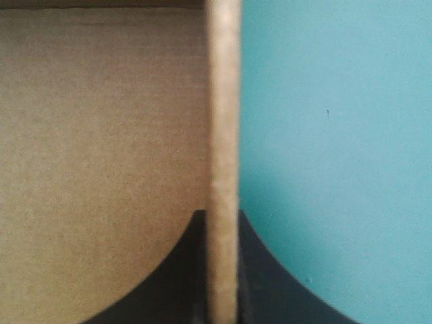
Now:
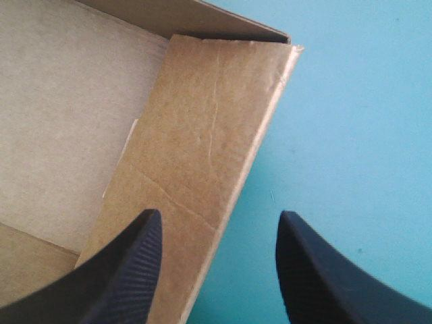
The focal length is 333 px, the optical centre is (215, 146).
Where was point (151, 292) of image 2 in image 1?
on the gripper
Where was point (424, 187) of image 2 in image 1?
[357, 232]
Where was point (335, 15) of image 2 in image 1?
[285, 111]
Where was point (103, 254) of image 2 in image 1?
on the gripper
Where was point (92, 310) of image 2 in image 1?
on the gripper
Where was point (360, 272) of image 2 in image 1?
on the gripper
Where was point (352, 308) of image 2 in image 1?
on the gripper
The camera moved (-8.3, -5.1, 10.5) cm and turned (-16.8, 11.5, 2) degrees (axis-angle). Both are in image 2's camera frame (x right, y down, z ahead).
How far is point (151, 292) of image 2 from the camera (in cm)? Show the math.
Match in image 1: it moves with the camera, so can't triangulate
Depth ≈ 10.9 cm
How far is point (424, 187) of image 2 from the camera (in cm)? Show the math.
Match in image 1: (357, 232)
Lens distortion: small
With the camera's turn undone = (357, 232) rotated by (16.8, -11.5, -2) degrees = (281, 127)
Disparity in x = 281 - 424 = -143 px
Pixels from centre = 281 - 215 = 66 px
Depth = (focal length * move right - pixels from centre * move ahead) / disparity = (333 * (-8.3) - 66 * 10.5) / (-143) = (-2763.9 - 693) / (-143) = -3456.9 / (-143) = 24.2 cm
